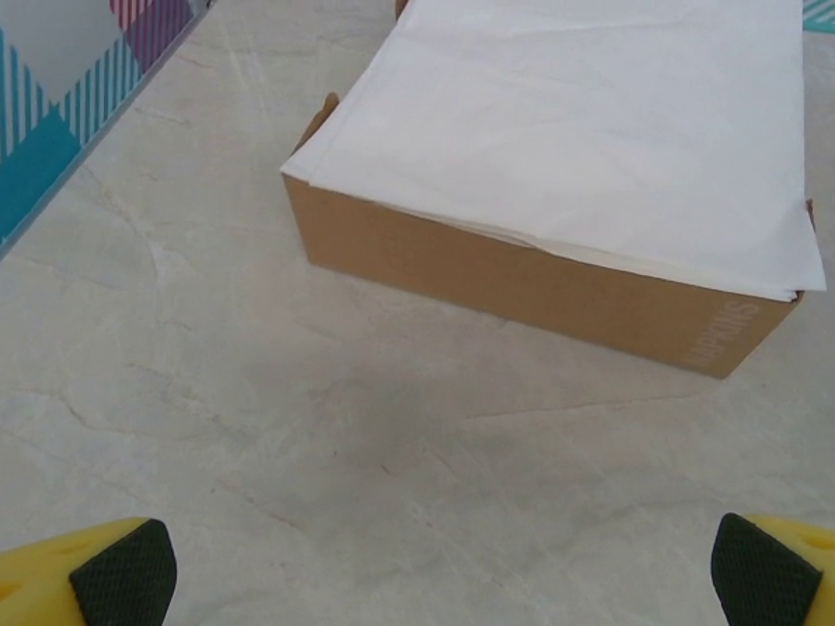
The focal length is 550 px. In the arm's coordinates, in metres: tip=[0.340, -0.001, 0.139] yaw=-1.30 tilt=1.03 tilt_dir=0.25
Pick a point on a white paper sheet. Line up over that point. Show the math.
White paper sheet: at (619, 134)
Where the gripper would land: (432, 624)
Error right in the image ≈ 0.077 m
Error up in the image ≈ 0.178 m
Image right, in the arm's axes = (cos(yaw), sin(yaw)) = (cos(-1.30), sin(-1.30)) = (0.267, -0.964)
Image up, in the arm's axes = (-sin(yaw), cos(yaw)) = (0.964, 0.267)
Move = error right * image right + error up * image up = 0.077 * (0.267, -0.964) + 0.178 * (0.964, 0.267) = (0.192, -0.027) m
Goal = tip + move = (0.340, -0.001) + (0.192, -0.027) = (0.532, -0.028) m
Distance to move = sqrt(0.192^2 + (-0.027)^2) = 0.194 m
Lined up already (within 0.02 m)? 0.194 >= 0.02, so no
